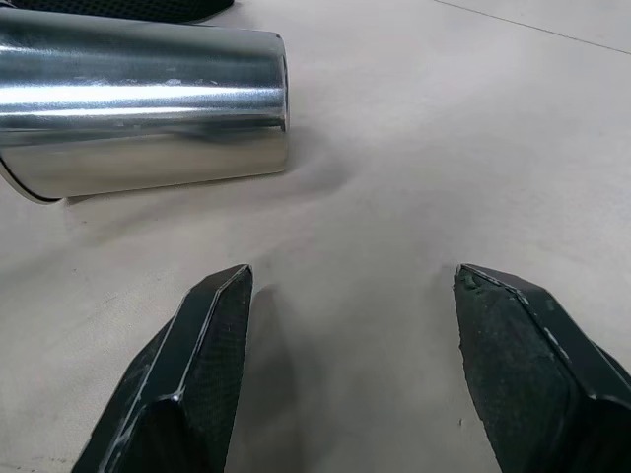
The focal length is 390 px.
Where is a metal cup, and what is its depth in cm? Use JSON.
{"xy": [114, 103], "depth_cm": 10.5}
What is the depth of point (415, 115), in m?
0.162
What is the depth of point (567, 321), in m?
0.065
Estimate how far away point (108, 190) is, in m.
0.120
